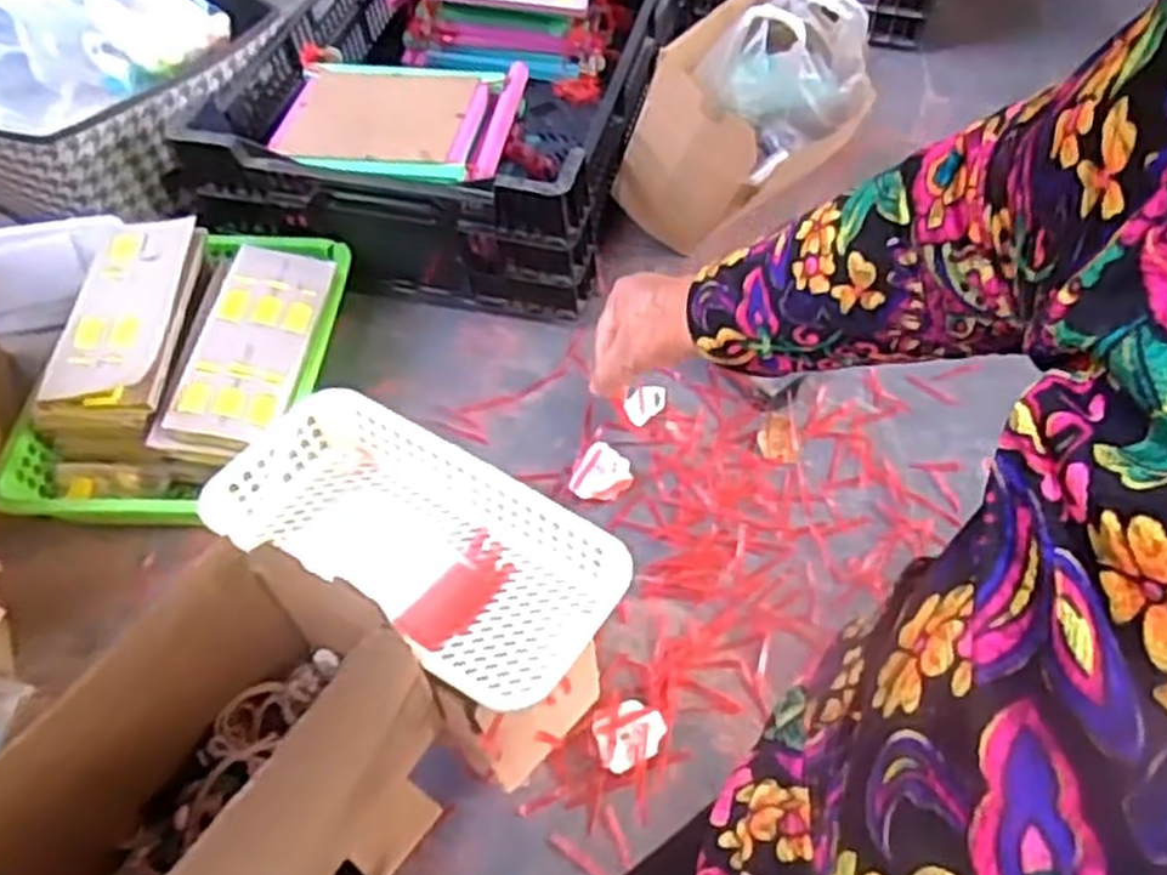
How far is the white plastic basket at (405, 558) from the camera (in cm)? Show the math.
Endpoints: (259, 436), (587, 650)
Physical size ~ 26.4 cm
Size in the image = sqrt((587 - 259)**2 + (650 - 436)**2) = 392 px
Focal length ~ 960 px
Distance = focal length * physical size / size in the image = 960 * 26.4 / 392 = 64.7 cm
